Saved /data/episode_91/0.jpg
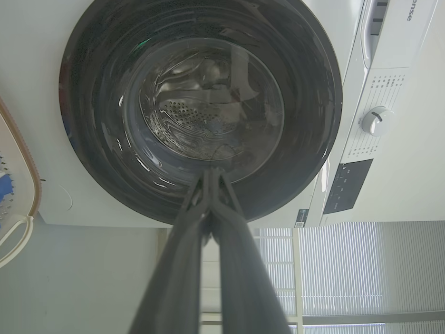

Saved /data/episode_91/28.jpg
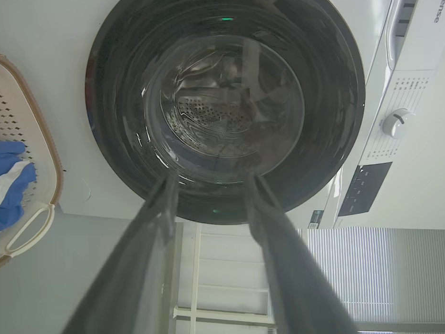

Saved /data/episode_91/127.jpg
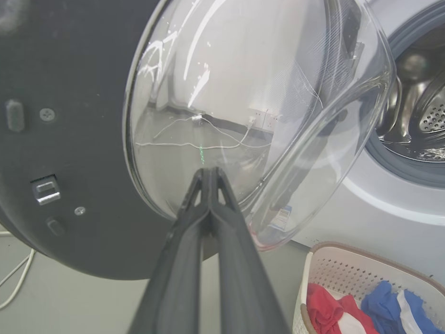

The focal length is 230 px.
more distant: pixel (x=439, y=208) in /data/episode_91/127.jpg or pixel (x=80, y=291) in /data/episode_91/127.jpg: pixel (x=80, y=291) in /data/episode_91/127.jpg
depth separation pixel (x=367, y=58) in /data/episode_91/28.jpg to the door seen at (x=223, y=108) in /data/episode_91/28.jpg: 4.3 in
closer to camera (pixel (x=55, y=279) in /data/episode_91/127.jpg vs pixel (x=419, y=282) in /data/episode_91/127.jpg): pixel (x=419, y=282) in /data/episode_91/127.jpg
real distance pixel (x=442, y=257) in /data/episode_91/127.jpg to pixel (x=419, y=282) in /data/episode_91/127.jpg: 3.6 in
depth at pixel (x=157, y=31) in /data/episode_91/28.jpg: 14.3 in
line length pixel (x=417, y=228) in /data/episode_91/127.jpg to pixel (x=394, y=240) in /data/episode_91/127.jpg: 2.3 in
